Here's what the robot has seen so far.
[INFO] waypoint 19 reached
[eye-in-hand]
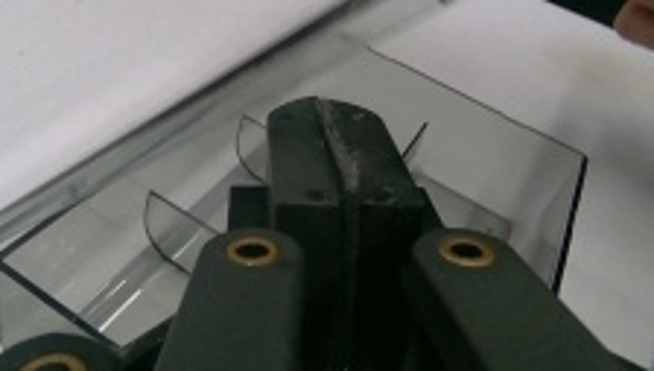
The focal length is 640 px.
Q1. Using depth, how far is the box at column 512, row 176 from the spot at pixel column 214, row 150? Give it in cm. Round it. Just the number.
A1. 13

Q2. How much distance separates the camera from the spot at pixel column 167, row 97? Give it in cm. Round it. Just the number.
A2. 28

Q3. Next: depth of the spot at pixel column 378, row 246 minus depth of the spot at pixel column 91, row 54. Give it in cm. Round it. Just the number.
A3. -21

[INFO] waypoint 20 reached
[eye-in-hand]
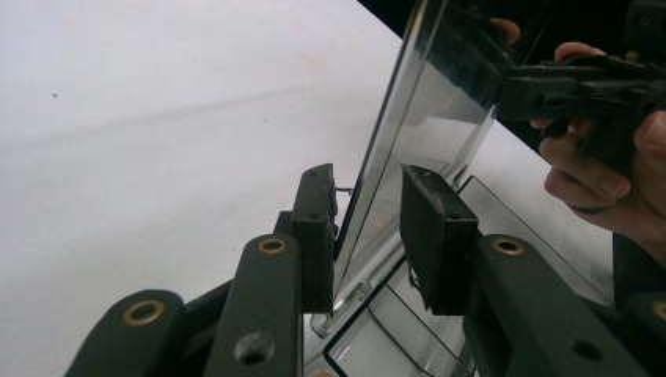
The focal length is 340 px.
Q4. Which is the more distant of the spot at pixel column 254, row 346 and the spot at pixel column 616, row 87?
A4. spot at pixel column 616, row 87

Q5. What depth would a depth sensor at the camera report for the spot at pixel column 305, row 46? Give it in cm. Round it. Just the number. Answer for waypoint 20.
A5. 36

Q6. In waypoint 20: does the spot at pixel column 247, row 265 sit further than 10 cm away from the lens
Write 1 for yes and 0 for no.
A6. 0

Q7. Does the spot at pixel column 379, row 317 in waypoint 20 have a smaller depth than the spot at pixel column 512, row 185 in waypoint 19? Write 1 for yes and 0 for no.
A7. 1

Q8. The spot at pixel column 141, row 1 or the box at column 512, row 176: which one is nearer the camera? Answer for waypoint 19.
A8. box at column 512, row 176

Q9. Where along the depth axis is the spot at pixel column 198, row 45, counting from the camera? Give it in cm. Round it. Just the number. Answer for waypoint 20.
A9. 27

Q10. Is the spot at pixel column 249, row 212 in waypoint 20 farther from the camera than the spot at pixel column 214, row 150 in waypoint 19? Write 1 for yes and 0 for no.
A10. 0

